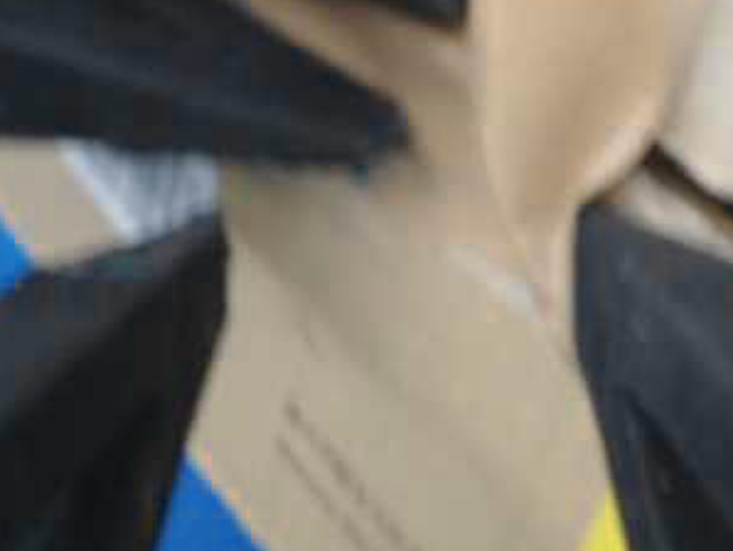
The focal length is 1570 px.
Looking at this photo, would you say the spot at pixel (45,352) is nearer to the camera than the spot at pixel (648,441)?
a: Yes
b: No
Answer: a
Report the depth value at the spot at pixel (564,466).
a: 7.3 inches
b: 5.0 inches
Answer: a
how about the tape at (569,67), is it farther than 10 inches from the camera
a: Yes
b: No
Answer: b
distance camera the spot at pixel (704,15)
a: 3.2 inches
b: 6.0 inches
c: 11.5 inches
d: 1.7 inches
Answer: b
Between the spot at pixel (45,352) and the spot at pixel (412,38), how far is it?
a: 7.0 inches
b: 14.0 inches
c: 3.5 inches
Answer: c
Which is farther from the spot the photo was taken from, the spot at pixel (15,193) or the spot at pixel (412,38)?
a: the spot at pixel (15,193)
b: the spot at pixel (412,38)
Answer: a
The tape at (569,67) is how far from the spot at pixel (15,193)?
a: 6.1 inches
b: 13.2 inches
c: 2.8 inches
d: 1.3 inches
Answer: a
